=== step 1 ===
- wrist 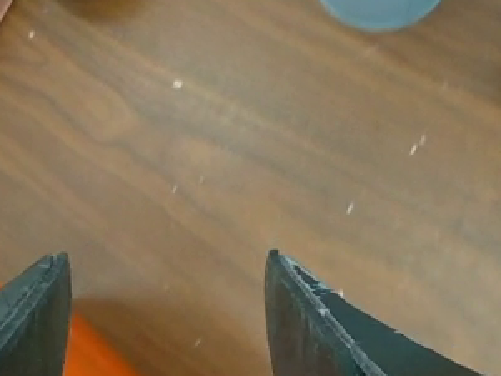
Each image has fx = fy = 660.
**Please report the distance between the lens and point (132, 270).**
From the lens, point (132, 270) is about 52 cm away.

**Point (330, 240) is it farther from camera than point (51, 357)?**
yep

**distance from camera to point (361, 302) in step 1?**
The z-distance from the camera to point (361, 302) in step 1 is 49 cm.

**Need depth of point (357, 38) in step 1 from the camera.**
From where the picture was taken, point (357, 38) in step 1 is about 53 cm away.

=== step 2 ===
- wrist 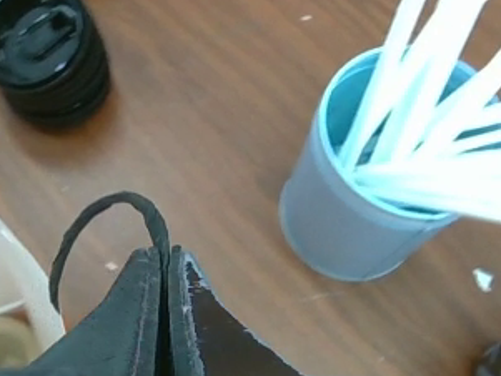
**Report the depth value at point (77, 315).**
Seen from the camera, point (77, 315) lies at a depth of 47 cm.

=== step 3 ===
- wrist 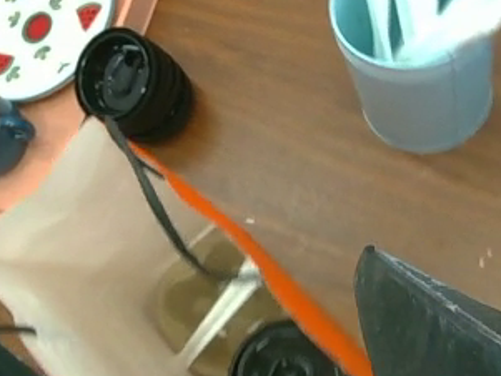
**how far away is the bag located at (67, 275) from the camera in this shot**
The distance between the lens and the bag located at (67, 275) is 41 cm.

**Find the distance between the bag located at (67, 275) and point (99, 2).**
The direct distance between the bag located at (67, 275) and point (99, 2) works out to 39 cm.

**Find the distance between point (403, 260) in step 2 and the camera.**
From the lens, point (403, 260) in step 2 is about 49 cm away.

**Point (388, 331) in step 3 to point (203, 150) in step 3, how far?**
The vector from point (388, 331) in step 3 to point (203, 150) in step 3 has a length of 52 cm.

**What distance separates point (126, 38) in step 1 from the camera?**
Point (126, 38) in step 1 lies at roughly 56 cm from the camera.

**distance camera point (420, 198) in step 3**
The distance between the camera and point (420, 198) in step 3 comes out to 56 cm.

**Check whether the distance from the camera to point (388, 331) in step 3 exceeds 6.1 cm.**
yep

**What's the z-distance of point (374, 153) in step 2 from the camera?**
From the look of it, point (374, 153) in step 2 is 43 cm from the camera.

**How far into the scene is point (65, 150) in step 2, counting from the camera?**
The camera sees point (65, 150) in step 2 at a depth of 52 cm.

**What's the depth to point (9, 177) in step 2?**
In camera coordinates, point (9, 177) in step 2 has a depth of 51 cm.

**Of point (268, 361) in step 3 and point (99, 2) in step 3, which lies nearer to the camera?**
From the camera's viewpoint, the closer of point (268, 361) in step 3 and point (99, 2) in step 3 is point (268, 361) in step 3.

